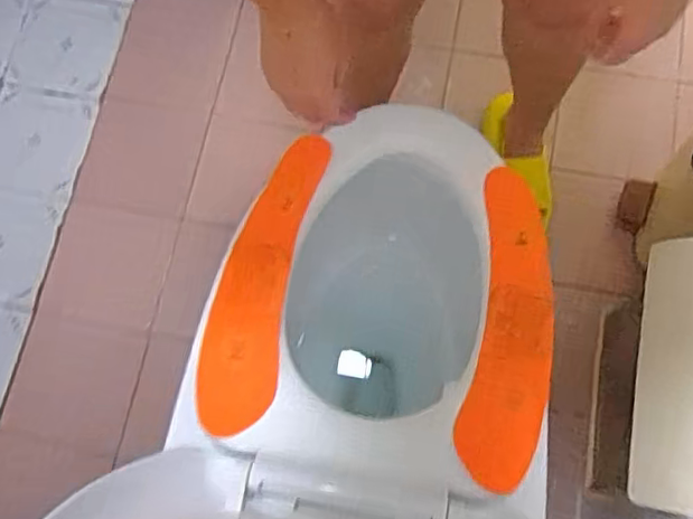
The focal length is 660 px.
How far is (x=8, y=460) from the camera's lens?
1082 millimetres

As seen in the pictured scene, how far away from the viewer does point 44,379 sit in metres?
1.127

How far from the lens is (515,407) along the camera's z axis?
63.7 centimetres

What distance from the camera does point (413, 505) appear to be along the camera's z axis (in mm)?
625

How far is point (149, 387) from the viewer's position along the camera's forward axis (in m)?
1.122

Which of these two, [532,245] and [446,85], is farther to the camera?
[446,85]

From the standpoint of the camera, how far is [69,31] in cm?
125.3

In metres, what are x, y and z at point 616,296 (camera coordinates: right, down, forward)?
(0.438, 0.061, 1.061)

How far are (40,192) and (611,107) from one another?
40.13 inches

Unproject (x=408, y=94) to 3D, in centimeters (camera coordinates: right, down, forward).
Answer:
(11.7, -31.2, 124.4)

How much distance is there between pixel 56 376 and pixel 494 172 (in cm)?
83.6

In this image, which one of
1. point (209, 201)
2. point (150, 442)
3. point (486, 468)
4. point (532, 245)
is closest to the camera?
point (486, 468)

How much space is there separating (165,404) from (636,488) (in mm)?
763

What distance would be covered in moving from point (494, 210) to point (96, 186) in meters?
0.794

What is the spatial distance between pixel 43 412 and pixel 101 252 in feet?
0.950

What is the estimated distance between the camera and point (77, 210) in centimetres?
118.2

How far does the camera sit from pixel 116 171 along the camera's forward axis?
1.231 meters

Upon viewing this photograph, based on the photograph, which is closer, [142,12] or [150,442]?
[150,442]

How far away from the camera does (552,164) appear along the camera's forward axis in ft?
3.777

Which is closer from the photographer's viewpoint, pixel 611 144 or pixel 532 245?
pixel 532 245

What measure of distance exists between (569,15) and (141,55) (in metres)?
0.857

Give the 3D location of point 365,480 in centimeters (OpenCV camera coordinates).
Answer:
(1.9, 21.7, 64.8)

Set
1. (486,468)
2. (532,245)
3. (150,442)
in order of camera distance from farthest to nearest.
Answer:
(150,442), (532,245), (486,468)
